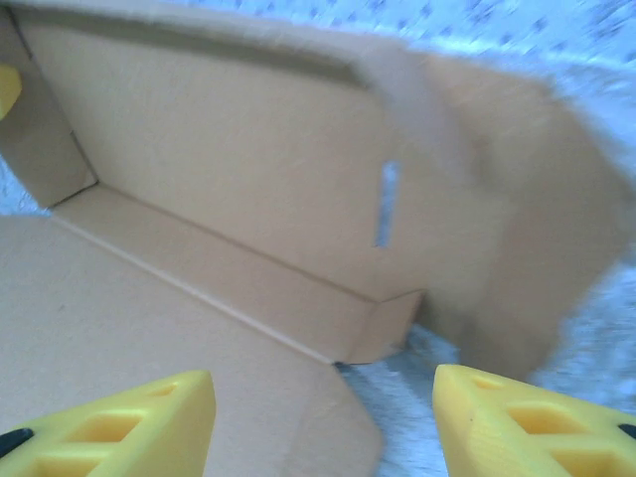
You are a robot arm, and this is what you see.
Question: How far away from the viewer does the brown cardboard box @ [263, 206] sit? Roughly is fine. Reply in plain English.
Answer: Roughly 249 mm.

